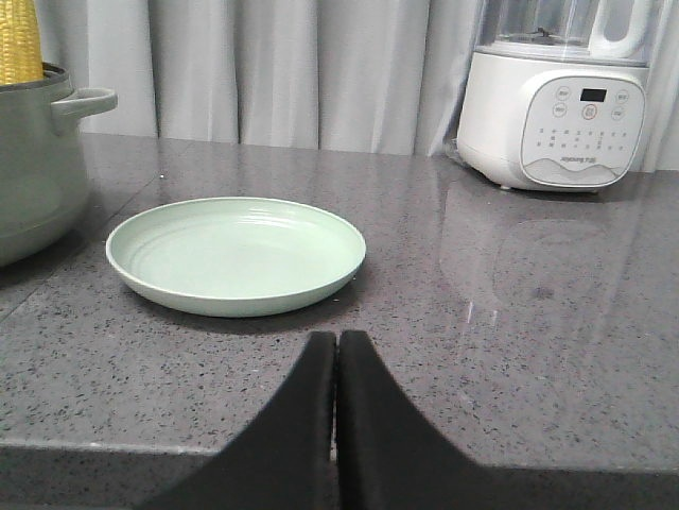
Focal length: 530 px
(1) Suppose the robot wants the plate at (x=227, y=255) to leave its view as fast as possible. Should it rotate the camera right or left?
Solution: Right
(2) Which side of centre, right or left, is the only one the cob is present in?
Solution: Left
(3) Swinging the camera to the right, is the plate at (x=227, y=255) lost from view earlier or later than the middle of the current shot?
Solution: Earlier
